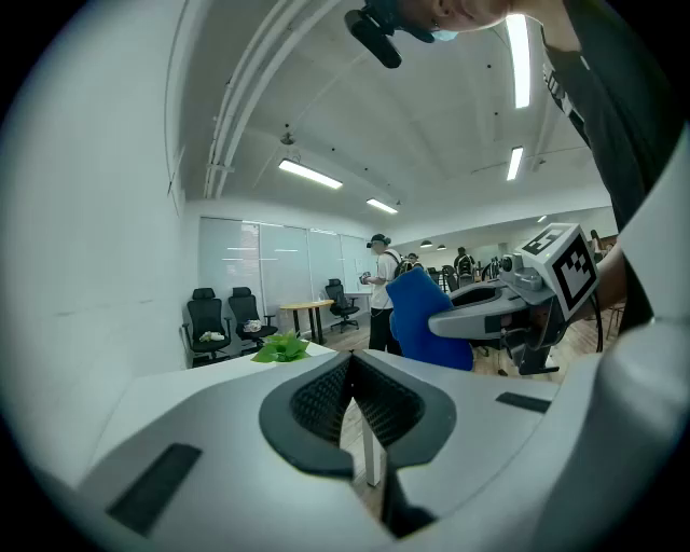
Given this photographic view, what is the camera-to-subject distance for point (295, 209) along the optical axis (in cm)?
336.9

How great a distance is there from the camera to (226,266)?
91.98 inches

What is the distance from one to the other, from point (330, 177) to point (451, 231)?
3.826 metres

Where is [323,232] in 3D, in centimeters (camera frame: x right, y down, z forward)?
(-57.7, -103.3, 391.7)

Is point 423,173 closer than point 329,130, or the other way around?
point 329,130

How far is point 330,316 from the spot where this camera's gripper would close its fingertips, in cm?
356.2

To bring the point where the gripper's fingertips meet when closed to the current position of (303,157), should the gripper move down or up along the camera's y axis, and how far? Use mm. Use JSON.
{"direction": "up", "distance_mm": 2212}

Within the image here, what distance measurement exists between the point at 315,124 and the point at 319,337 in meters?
3.658

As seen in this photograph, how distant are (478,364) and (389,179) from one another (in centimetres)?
439.1

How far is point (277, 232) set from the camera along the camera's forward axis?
305.0 centimetres

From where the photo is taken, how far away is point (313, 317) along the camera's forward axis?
10.371 ft

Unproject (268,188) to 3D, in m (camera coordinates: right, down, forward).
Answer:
(-1.596, -1.757, 2.912)

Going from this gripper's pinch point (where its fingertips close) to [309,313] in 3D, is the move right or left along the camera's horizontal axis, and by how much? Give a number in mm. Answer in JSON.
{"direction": "left", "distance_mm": 720}

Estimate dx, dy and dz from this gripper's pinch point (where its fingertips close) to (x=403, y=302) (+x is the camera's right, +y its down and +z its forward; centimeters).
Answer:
(5.7, -2.1, 7.3)

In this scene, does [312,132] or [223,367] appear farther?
[312,132]

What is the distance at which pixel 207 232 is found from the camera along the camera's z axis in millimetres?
2110

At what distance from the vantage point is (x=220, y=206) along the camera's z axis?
7.399 ft

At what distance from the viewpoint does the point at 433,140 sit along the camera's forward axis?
2.535 meters

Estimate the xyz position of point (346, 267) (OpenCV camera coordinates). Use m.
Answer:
(-0.022, -0.170, 4.361)

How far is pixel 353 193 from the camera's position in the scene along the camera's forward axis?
4.081m

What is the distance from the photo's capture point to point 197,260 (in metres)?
1.989

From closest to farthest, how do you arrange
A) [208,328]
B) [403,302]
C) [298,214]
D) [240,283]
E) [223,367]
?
[403,302], [223,367], [208,328], [240,283], [298,214]

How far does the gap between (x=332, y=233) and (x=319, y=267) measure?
1.042m

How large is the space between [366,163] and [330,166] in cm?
92.0

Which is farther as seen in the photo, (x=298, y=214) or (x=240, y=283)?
(x=298, y=214)

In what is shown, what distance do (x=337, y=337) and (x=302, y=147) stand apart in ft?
11.442

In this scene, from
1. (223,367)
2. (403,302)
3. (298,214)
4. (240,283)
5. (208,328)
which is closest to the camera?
(403,302)
